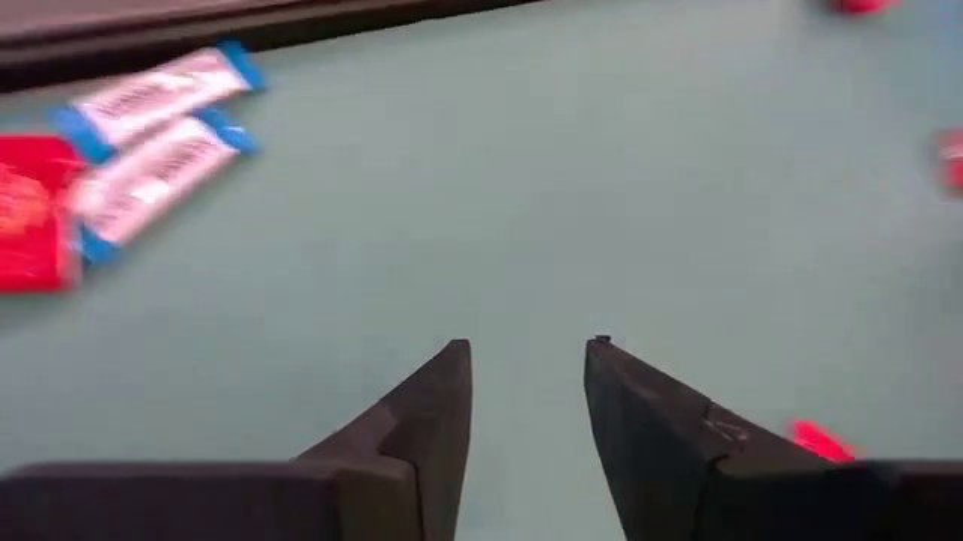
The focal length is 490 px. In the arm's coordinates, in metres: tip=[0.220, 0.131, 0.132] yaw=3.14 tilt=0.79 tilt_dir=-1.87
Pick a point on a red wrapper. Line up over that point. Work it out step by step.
Red wrapper: at (41, 164)
Where the gripper would land: (423, 426)
Gap right in the picture ≈ -0.189 m
Gap up in the picture ≈ 0.113 m
Picture right, in the arm's axes = (cos(yaw), sin(yaw)) = (cos(3.14), sin(3.14)) = (-1.000, 0.002)
Picture up, in the arm's axes = (-sin(yaw), cos(yaw)) = (-0.002, -1.000)
Move = gap right × picture right + gap up × picture up = -0.189 × (-1.000, 0.002) + 0.113 × (-0.002, -1.000) = (0.189, -0.113) m
Goal = tip + move = (0.220, 0.131) + (0.189, -0.113) = (0.409, 0.018) m
Distance to move = √(0.189² + (-0.113)²) = 0.220 m
Lined up to begin with (within 0.02 m)? 0.220 ≥ 0.02, so no
